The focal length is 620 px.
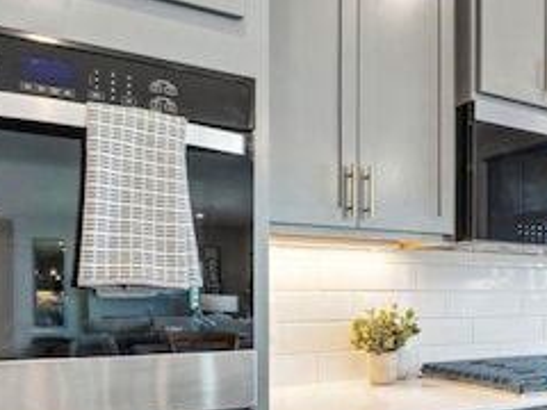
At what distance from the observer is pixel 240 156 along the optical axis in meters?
1.40

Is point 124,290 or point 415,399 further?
point 415,399

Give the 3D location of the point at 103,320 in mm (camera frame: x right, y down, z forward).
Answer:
(-308, 224, 1222)

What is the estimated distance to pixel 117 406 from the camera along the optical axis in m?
1.20

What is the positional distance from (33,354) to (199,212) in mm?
406

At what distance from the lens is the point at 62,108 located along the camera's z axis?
1235 millimetres

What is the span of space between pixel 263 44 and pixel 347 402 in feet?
3.19

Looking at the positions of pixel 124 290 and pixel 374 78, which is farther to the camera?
pixel 374 78

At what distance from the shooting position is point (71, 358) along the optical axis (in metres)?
1.19

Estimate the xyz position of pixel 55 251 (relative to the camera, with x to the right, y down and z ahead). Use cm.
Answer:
(-38, 9, 120)

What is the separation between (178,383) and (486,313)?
156 centimetres

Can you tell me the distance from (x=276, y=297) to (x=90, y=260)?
3.21 feet

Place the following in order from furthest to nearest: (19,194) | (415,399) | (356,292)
(356,292)
(415,399)
(19,194)

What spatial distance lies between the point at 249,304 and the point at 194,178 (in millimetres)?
283

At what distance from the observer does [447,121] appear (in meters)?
1.99

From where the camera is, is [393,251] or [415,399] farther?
[393,251]

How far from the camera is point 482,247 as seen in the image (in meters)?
2.12

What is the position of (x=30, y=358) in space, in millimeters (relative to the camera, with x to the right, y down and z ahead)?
(-416, 279, 1159)

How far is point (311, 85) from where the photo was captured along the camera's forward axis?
1842 mm

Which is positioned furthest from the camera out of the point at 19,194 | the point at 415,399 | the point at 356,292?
the point at 356,292

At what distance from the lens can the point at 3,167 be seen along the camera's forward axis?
1.19m

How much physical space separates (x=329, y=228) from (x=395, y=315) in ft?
1.58

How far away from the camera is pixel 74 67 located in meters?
1.28
